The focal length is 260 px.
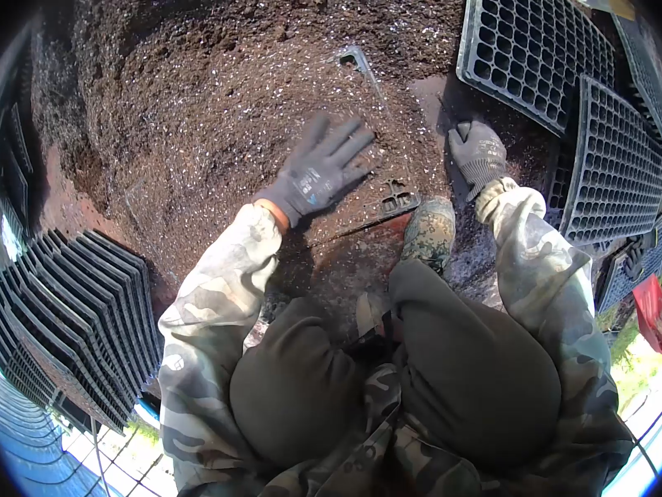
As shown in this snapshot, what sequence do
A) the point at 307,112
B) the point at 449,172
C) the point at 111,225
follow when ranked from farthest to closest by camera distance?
the point at 111,225 > the point at 449,172 > the point at 307,112

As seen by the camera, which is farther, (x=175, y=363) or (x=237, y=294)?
(x=237, y=294)

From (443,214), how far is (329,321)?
1.189 ft

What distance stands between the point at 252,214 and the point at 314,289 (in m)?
0.279

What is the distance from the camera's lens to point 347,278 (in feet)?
1.731

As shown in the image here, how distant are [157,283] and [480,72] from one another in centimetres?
80.1

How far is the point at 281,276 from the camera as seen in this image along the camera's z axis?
53.0 centimetres

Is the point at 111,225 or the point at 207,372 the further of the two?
the point at 111,225

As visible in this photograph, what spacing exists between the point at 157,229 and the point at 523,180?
746mm

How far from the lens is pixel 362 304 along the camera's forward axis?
491mm

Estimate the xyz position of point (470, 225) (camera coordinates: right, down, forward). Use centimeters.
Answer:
(27.6, -4.6, 44.9)

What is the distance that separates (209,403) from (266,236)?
206mm

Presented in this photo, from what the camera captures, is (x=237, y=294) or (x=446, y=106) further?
(x=446, y=106)

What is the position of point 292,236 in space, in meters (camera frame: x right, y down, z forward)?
(-0.066, -0.021, 0.431)

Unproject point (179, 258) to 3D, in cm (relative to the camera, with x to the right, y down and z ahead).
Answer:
(-32.4, 2.1, 47.3)

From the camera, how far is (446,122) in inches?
13.96

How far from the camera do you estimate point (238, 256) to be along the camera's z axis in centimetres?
29.0

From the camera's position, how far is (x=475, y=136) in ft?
0.948

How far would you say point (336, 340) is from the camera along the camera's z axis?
0.625m

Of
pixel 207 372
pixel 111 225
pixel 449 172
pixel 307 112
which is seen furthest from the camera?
pixel 111 225

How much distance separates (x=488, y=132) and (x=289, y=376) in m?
0.385

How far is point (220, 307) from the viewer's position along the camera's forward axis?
262mm

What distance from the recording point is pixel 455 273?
20.05 inches
